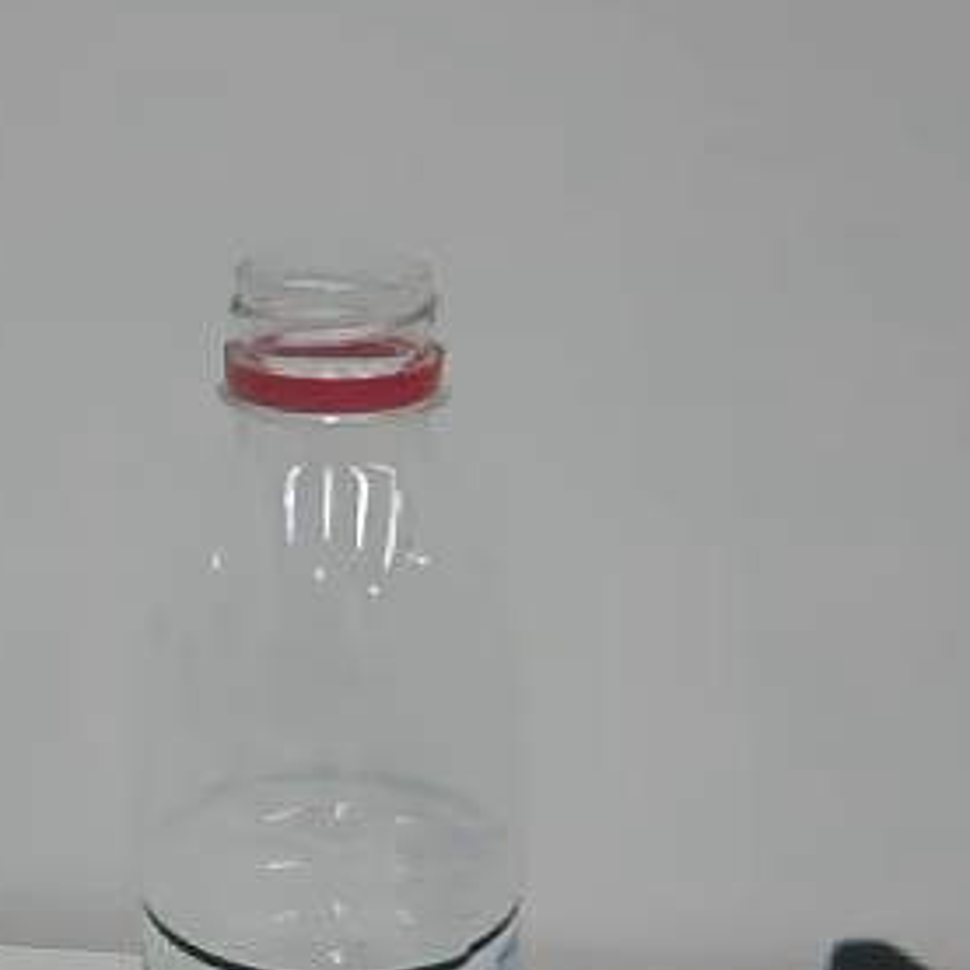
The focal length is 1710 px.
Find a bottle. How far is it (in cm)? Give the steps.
Position in the image: (327, 768)
Endpoints: (145, 906), (516, 906)
Apparent size = 516 − 145 = 371 px
Actual size ≈ 5.7 cm
Depth = focal length × actual size ÷ apparent size = 1710 × 5.7 ÷ 371 = 26.3 cm
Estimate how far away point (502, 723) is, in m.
0.46
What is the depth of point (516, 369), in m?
0.43
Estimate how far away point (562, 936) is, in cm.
48.9
